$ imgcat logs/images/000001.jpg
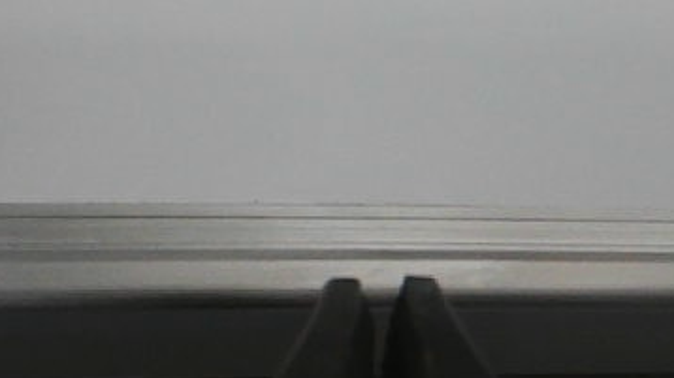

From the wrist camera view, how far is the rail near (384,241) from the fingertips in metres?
Approximately 0.069 m.
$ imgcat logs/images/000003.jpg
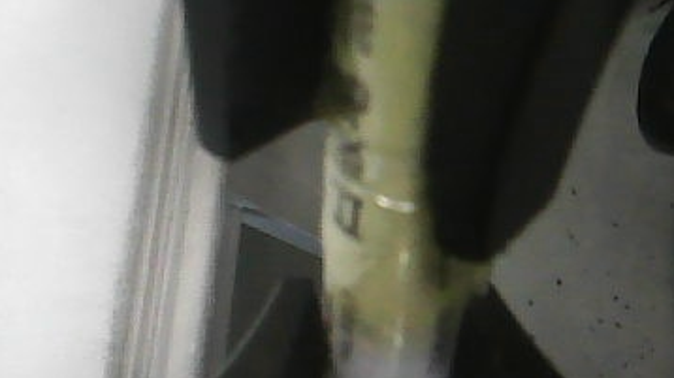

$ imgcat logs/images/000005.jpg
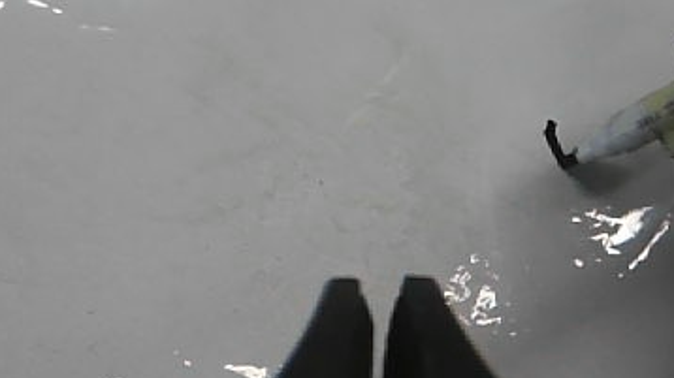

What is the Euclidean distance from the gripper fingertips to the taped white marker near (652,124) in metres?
Around 0.237 m to the taped white marker near (652,124).
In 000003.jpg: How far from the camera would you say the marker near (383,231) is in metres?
I'd say 0.083 m.
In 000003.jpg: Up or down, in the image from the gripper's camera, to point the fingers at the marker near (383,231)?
It has to go up to point at the marker near (383,231).
